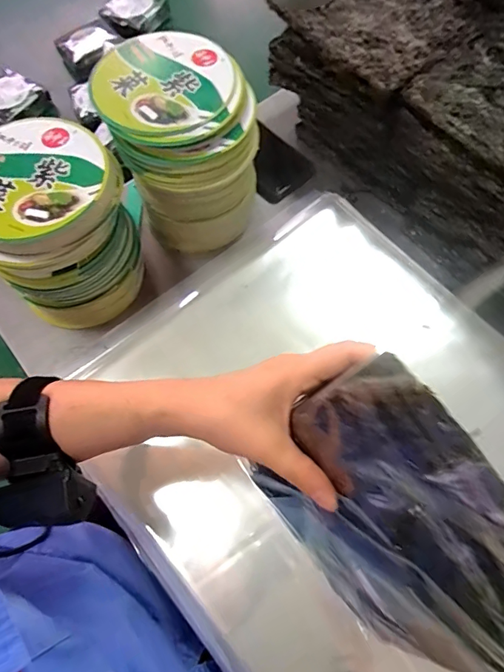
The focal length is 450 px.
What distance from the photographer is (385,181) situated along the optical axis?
0.56 m

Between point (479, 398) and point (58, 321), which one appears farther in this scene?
point (58, 321)

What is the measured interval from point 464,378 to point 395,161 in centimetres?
26.1

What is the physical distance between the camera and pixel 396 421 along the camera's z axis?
0.23 m

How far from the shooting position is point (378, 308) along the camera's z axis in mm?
523

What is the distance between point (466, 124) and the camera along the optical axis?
0.44 metres

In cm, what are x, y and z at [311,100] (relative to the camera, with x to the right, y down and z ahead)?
(7.5, -29.2, 56.7)

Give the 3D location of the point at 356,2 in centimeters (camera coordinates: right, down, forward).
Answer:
(12.2, -38.2, 52.6)

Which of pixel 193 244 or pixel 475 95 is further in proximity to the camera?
pixel 193 244

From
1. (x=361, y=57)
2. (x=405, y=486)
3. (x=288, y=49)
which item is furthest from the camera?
(x=288, y=49)

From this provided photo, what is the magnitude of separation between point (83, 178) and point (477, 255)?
1.353 ft

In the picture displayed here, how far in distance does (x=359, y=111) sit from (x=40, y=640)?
1.820ft

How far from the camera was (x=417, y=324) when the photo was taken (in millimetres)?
513

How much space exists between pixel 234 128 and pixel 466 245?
0.28m

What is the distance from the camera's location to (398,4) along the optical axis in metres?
0.52

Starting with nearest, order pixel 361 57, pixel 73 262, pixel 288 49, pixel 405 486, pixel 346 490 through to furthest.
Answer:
pixel 405 486 → pixel 346 490 → pixel 73 262 → pixel 361 57 → pixel 288 49

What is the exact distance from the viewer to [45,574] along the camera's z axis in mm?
367

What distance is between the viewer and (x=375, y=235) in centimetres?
56.3

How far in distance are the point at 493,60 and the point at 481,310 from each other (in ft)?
0.86

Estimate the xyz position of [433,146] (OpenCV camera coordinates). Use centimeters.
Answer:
(18.7, -19.4, 46.0)

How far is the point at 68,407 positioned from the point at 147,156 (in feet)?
0.80

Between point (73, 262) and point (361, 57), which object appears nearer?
point (73, 262)

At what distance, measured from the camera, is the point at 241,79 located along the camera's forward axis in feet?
1.44
